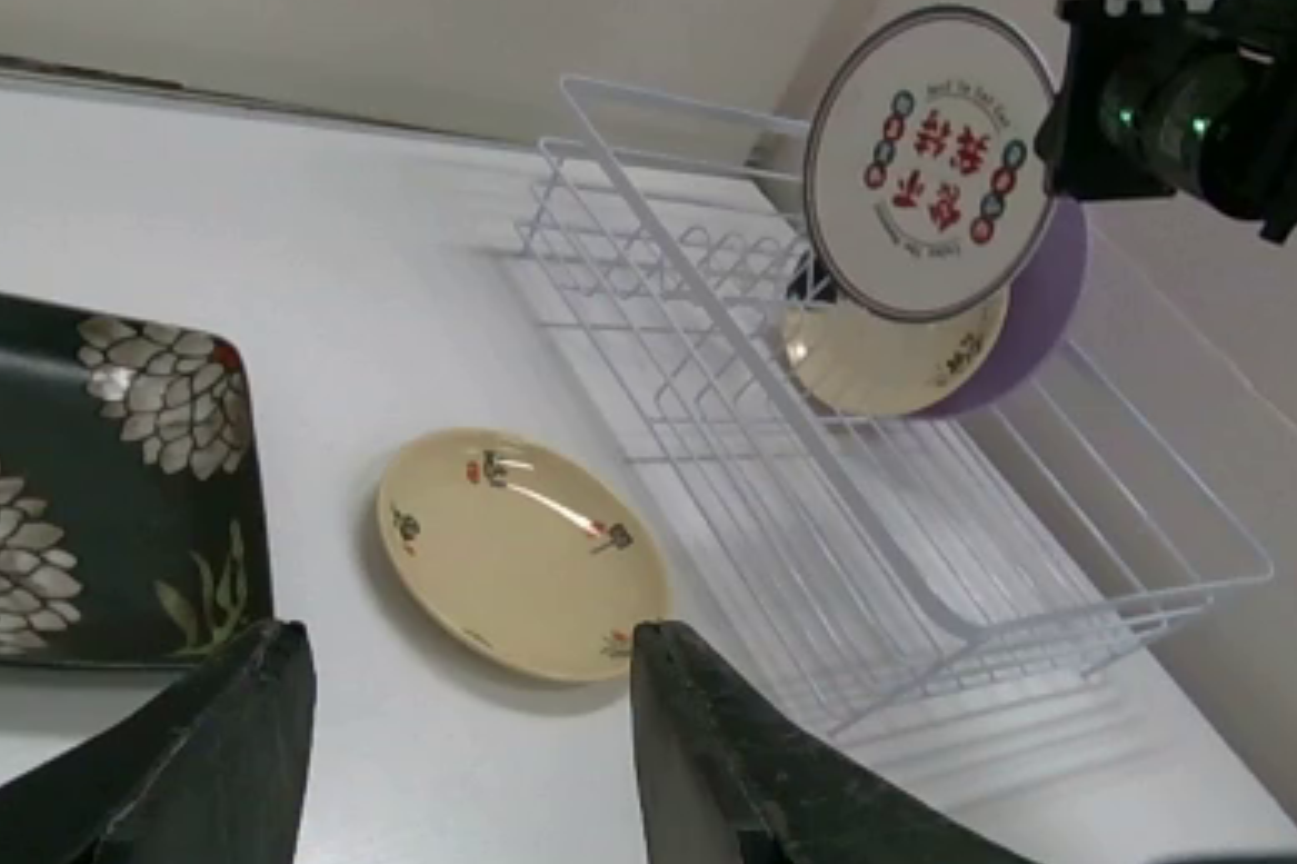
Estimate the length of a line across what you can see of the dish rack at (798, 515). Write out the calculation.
Actual size ≈ 43.8 cm
Edges: (573, 113), (1067, 679)
Apparent size = √((1067 - 573)² + (679 - 113)²) = 751 px
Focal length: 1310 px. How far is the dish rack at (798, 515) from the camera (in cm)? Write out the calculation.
Distance = focal length · actual size / apparent size = 1310 · 43.8 / 751 = 76.4 cm
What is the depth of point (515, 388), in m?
0.718
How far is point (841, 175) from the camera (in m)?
0.782
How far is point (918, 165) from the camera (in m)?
0.742
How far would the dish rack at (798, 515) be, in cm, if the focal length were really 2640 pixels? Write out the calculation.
Distance = focal length · actual size / apparent size = 2640 · 43.8 / 751 = 154.0 cm
